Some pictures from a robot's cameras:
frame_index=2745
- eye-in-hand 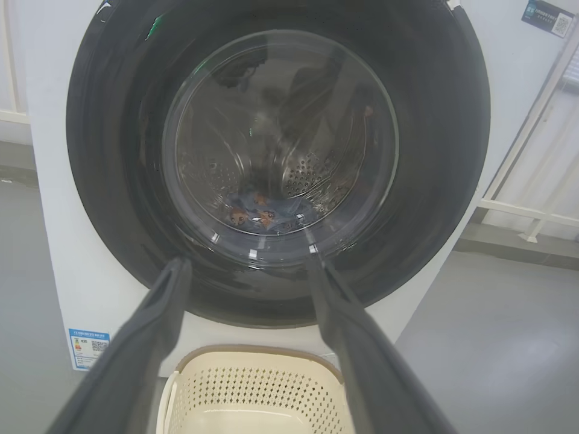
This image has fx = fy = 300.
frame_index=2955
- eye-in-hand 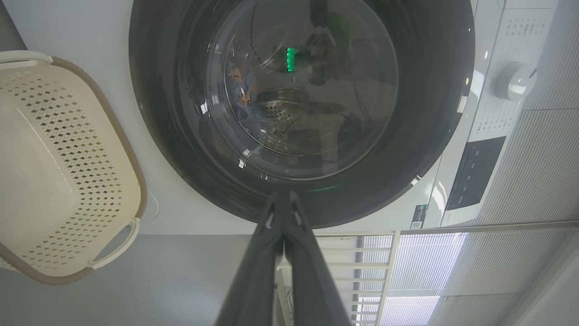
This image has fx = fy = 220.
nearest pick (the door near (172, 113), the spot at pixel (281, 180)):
the door near (172, 113)
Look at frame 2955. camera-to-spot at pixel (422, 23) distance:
25 cm
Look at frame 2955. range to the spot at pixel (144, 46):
28 cm
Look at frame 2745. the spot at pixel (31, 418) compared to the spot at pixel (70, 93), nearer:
the spot at pixel (70, 93)
